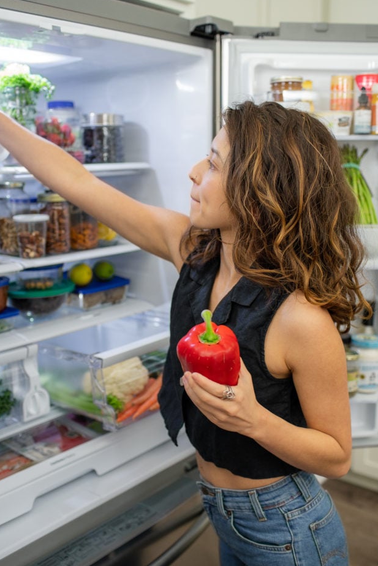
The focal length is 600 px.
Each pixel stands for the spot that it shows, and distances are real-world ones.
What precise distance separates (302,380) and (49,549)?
0.67 m

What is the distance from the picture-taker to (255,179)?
989 millimetres

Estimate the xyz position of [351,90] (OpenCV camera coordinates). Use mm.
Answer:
(424, -501, 1569)

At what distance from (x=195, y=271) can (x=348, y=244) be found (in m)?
0.30

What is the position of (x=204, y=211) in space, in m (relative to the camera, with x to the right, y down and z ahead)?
(0.03, -0.13, 1.05)

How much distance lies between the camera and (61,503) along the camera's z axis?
137cm

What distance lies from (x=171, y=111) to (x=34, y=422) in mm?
889

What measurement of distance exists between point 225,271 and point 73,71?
32.5 inches

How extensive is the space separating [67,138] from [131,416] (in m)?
0.72

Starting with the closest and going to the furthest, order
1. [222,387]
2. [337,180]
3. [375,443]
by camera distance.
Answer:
[222,387] < [337,180] < [375,443]

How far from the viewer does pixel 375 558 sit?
2.12 meters

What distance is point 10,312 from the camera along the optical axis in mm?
1428

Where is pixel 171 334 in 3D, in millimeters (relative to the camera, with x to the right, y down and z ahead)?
(-34, 104, 1205)

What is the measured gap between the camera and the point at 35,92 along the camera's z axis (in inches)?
55.7

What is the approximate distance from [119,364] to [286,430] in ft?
2.15

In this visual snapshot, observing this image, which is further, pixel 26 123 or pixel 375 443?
pixel 375 443

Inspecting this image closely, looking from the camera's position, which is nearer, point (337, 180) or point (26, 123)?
point (337, 180)

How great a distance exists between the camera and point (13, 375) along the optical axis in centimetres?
139

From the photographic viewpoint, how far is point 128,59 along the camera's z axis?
1492mm

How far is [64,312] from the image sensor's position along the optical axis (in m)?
1.65

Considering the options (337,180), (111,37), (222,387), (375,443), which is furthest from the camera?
(375,443)

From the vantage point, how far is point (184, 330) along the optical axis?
3.84 ft
